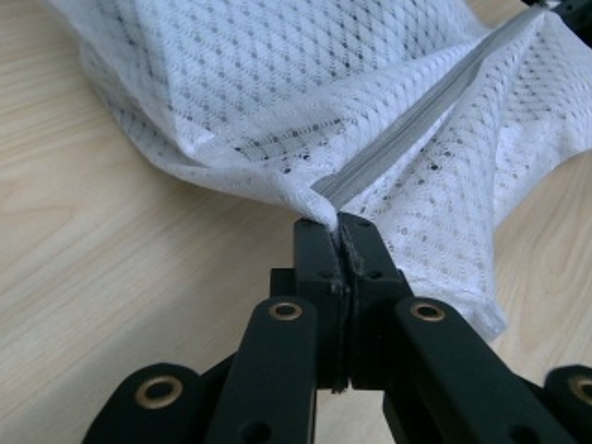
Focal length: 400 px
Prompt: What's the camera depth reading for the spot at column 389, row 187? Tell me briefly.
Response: 166 mm, roughly.

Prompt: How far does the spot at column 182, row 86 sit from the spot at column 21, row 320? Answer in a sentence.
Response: It's about 98 mm.

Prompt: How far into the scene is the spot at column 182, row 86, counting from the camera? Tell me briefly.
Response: 154 mm.

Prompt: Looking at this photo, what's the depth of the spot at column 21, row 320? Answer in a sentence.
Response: It's 124 mm away.

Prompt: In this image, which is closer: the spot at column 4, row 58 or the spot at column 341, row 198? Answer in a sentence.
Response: It looks like the spot at column 341, row 198 is nearer.

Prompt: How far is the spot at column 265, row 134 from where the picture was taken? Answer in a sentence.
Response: It's 166 mm away.

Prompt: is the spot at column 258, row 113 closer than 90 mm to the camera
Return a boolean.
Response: false

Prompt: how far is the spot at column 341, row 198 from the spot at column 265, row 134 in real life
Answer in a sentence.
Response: That's roughly 43 mm.

